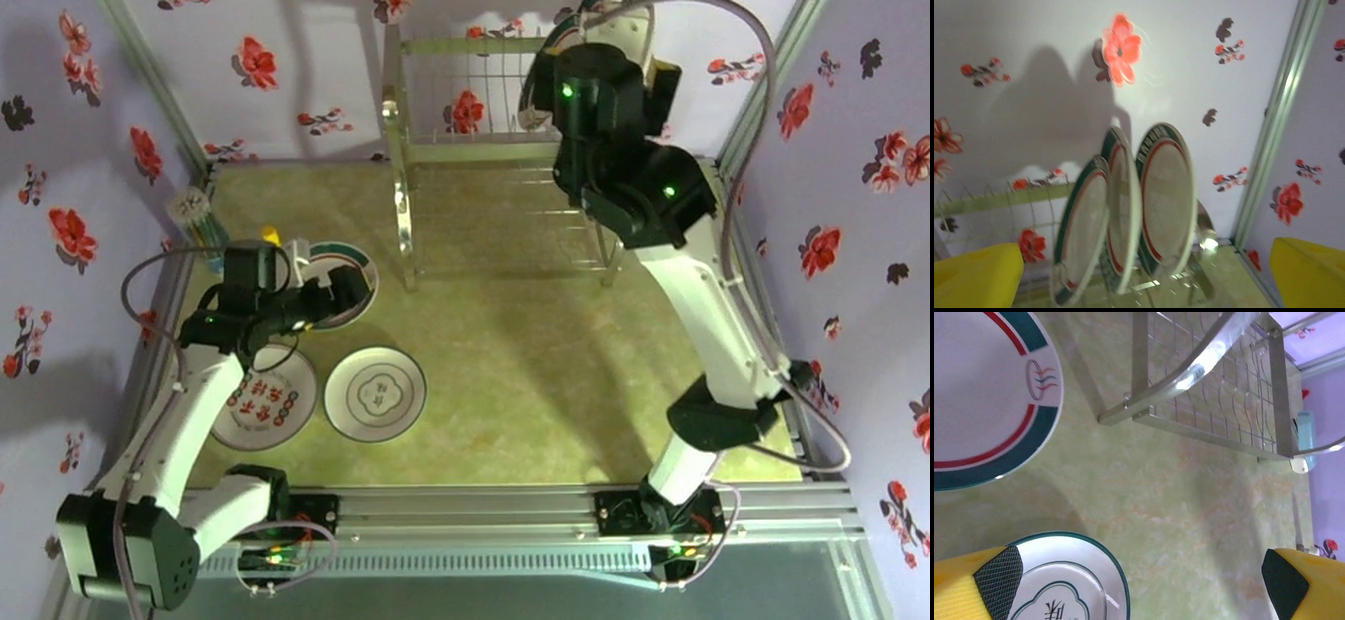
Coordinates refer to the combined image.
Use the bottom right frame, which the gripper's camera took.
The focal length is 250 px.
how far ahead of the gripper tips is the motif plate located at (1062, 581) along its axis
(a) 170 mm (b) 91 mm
b
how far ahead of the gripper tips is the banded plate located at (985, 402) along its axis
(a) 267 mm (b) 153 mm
b
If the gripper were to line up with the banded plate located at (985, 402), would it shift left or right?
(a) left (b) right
a
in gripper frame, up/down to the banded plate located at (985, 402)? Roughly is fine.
13 mm up
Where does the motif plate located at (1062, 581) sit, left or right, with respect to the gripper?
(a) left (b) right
a
